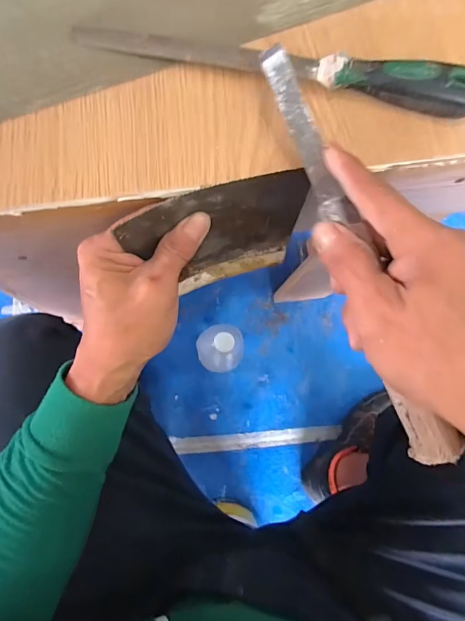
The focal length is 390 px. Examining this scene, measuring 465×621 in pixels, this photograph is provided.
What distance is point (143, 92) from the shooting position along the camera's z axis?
0.277m

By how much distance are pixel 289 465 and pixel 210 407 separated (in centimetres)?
19.5

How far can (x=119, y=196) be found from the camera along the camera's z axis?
26.2 centimetres

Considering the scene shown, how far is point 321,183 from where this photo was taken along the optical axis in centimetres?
26.3

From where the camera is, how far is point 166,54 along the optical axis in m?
0.278

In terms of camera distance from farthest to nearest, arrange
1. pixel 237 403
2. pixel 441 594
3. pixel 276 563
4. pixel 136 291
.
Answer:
pixel 237 403 → pixel 276 563 → pixel 441 594 → pixel 136 291

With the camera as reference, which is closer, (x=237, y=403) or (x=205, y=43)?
(x=205, y=43)

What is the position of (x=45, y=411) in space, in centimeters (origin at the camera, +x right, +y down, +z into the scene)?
(-13.9, 7.3, 28.3)

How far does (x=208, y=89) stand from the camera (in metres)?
0.284

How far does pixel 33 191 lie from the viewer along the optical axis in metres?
0.253

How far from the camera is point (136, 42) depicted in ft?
0.910

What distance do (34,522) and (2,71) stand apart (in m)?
0.332

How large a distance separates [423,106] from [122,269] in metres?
0.244

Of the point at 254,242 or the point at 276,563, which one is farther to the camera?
the point at 276,563

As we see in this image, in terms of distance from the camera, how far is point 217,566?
1.329 feet

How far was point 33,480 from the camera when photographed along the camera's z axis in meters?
0.278

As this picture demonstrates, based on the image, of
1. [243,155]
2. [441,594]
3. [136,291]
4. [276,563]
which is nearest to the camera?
[136,291]

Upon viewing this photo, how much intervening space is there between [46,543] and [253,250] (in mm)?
273

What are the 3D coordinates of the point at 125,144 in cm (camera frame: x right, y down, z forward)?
(-7.8, -12.1, 26.8)

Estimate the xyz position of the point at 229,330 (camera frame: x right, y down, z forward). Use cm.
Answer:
(-0.8, 2.9, 66.6)

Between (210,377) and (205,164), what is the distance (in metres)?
0.626

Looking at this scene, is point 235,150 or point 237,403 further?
point 237,403

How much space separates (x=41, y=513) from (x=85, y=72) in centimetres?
32.6
